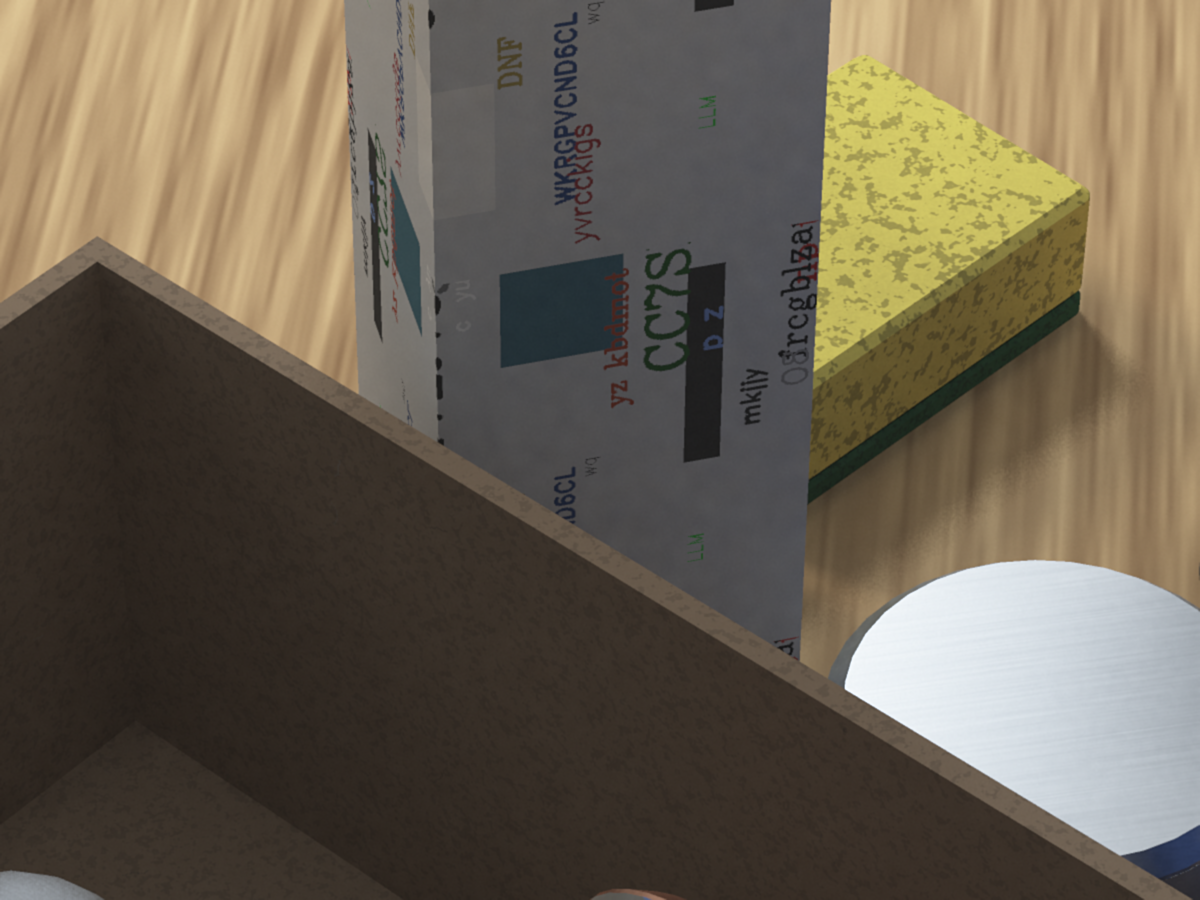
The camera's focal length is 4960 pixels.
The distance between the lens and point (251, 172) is 108.1 centimeters.
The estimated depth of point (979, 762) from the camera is 90.6 centimeters.
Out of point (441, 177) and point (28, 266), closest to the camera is point (441, 177).
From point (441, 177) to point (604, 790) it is 11.2 centimeters.
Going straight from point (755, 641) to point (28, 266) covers 29.8 centimeters.
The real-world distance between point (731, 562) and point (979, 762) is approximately 5.8 centimeters.
